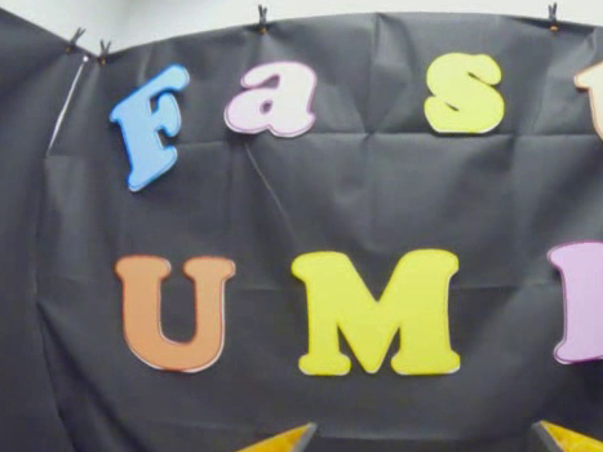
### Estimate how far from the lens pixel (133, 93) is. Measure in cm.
113.5 cm or so.

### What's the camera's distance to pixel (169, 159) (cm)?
Pixel (169, 159) sits about 104.5 cm away.

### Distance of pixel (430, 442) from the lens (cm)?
74.9 cm from the camera.

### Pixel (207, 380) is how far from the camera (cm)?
Pixel (207, 380) sits about 89.8 cm away.

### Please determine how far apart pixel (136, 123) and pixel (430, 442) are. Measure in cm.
I'd say 119.3 cm.

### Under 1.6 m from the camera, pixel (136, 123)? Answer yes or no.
yes

